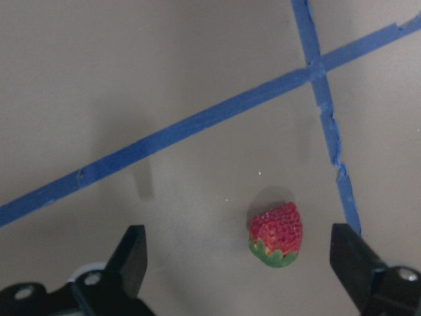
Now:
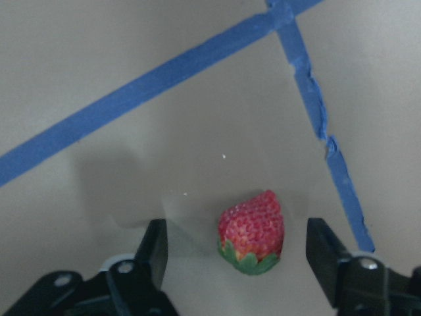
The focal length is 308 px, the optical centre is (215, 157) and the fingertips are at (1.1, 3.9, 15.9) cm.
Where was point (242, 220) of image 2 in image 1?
[272, 224]
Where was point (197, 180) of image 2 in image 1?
[236, 190]
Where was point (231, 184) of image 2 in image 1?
[262, 195]
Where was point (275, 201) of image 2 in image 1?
[296, 211]
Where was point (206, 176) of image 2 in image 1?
[244, 187]
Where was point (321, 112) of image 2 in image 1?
[337, 144]
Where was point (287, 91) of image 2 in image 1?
[314, 127]
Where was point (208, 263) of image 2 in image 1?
[240, 256]
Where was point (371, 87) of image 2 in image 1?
[378, 128]
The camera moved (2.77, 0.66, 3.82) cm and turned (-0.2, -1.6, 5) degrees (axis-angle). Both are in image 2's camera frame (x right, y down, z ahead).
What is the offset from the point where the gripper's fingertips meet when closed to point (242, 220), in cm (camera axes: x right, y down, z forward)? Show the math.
In image 1: (272, 224)
Lens distortion: small
Without the rotation = (272, 224) rotated by (0.2, 1.6, -5) degrees = (287, 218)
Shift in x = 287 − 242 = 45 px
Pixels from centre = 287 − 215 = 72 px
Depth = (focal length × move right − pixels from centre × move ahead) / shift = (308 × 2.77 − 72 × 3.82) / 45 = (853.16 − 275.04) / 45 = 578.12 / 45 = 12.8 cm
Right of the camera = (x − centre x) × depth / focal length = (242 − 215) × 12.8 / 308 = 1.1 cm
Down from the camera = (y − centre y) × depth / focal length = (220 − 157) × 12.8 / 308 = 2.6 cm
From the fingertips = (right, down, depth) − fingertips = (1.1, 2.6, 12.8) − (1.1, 3.9, 15.9) = (0.0, -1.3, -3.1) cm
Between the fingers? no
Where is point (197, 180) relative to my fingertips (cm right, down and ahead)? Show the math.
In image 1: (236, 190)
Lens distortion: small
Without the rotation = (236, 190) rotated by (0.2, 1.6, -5) degrees = (247, 187)
Shift in x = 247 − 197 = 50 px
Pixels from centre = 247 − 215 = 32 px
Depth = (focal length × move right − pixels from centre × move ahead) / shift = (308 × 2.77 − 32 × 3.82) / 50 = (853.16 − 122.24) / 50 = 730.92 / 50 = 14.6 cm
Right of the camera = (x − centre x) × depth / focal length = (197 − 215) × 14.6 / 308 = -0.9 cm
Down from the camera = (y − centre y) × depth / focal length = (180 − 157) × 14.6 / 308 = 1.1 cm
From the fingertips = (right, down, depth) − fingertips = (-0.9, 1.1, 14.6) − (1.1, 3.9, 15.9) = (-2.0, -2.8, -1.3) cm
Between the fingers? no
